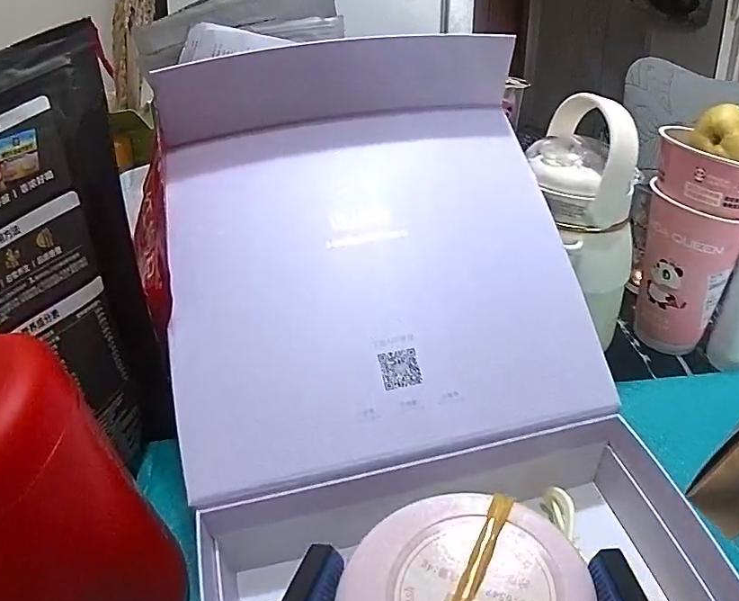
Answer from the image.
(1) How far is the black pouch at x=13, y=220 located from the point at x=77, y=281?
Solution: About 4.9 cm
(2) Length of the straight line joining the point at x=435, y=418 and the point at x=109, y=538?
Solution: About 15.9 cm
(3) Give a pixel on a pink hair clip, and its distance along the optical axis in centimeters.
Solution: I don't see the pink hair clip anywhere in the frame.
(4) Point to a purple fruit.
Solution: There isn't a purple fruit in this view.
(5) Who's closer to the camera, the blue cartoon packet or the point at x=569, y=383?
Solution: I don't see any blue cartoon packet in this image.
